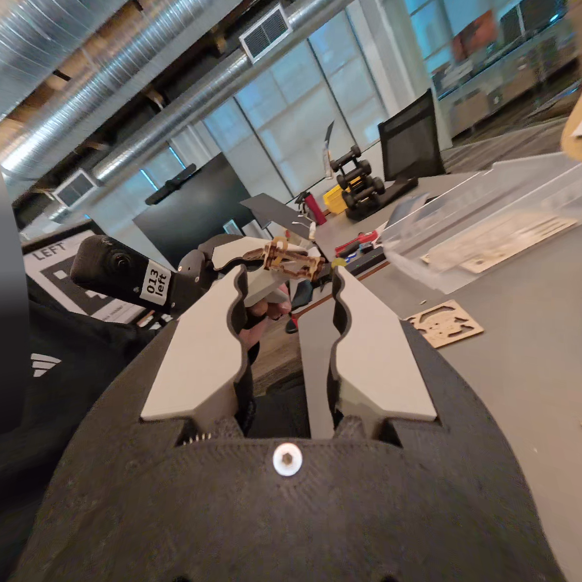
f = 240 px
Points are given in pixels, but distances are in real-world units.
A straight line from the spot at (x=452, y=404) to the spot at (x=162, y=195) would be 413.9 centimeters long.
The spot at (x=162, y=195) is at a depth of 348.6 centimeters.
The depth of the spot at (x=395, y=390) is 6.7 centimeters.
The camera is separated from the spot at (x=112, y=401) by 6.4 centimeters.
